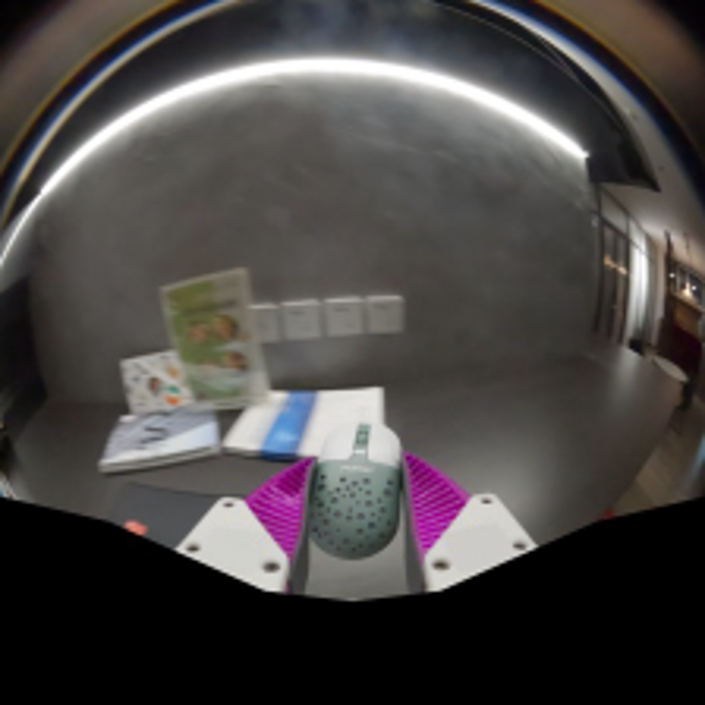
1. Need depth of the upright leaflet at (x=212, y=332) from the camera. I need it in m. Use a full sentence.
In this image, the depth of the upright leaflet at (x=212, y=332) is roughly 0.546 metres.
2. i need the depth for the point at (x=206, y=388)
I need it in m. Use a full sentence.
The point at (x=206, y=388) lies at roughly 0.586 metres from the camera.
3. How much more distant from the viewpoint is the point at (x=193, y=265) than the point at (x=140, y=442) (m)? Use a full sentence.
The front-to-back separation from the point at (x=140, y=442) back to the point at (x=193, y=265) is 0.118 metres.
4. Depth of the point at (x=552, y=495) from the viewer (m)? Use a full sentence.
In camera coordinates, the point at (x=552, y=495) has a depth of 0.319 metres.
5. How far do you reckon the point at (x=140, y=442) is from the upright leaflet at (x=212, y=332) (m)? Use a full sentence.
Measured in 3D, the distance from the point at (x=140, y=442) to the upright leaflet at (x=212, y=332) is 0.310 metres.
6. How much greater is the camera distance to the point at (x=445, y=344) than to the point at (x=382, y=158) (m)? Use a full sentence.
From the viewpoint, the point at (x=445, y=344) is farther than the point at (x=382, y=158) by approximately 0.182 metres.
